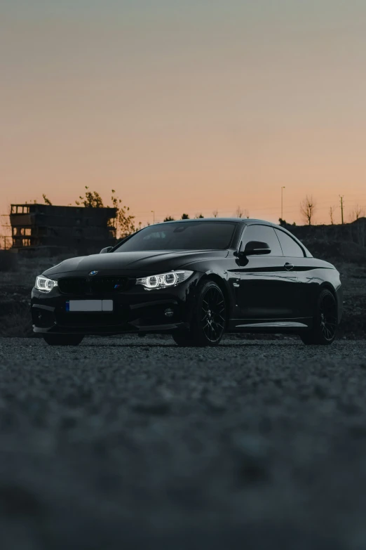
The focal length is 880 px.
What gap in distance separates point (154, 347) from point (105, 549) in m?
7.90

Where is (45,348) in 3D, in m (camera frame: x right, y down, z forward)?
(-1.52, 0.81, 9.70)

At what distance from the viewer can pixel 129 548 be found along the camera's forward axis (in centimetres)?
199

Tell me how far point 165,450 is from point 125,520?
0.81m

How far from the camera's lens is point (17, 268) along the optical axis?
1368 inches

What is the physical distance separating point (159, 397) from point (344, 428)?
1.16m

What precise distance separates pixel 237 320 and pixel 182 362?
3.40 meters

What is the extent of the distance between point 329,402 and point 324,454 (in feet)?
4.00

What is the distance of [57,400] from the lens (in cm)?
429

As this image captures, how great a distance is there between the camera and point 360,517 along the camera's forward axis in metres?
2.19

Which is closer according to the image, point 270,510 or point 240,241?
point 270,510

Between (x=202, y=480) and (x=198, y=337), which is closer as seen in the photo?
(x=202, y=480)

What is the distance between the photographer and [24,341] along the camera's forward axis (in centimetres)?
1255

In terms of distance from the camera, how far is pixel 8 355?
817 cm

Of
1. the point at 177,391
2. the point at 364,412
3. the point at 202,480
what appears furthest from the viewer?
the point at 177,391

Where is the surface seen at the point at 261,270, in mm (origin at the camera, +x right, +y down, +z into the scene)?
(952, -51, 10742)

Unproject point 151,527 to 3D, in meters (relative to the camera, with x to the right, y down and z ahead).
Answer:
(-0.08, 0.60, 2.11)

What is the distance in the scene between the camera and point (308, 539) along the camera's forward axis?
6.68 feet

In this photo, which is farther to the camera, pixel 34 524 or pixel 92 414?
pixel 92 414

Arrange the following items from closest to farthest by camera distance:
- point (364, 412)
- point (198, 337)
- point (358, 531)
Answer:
point (358, 531), point (364, 412), point (198, 337)

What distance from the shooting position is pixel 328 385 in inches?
189

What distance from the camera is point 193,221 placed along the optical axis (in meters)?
11.2

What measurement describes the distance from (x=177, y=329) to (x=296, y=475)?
22.1 feet
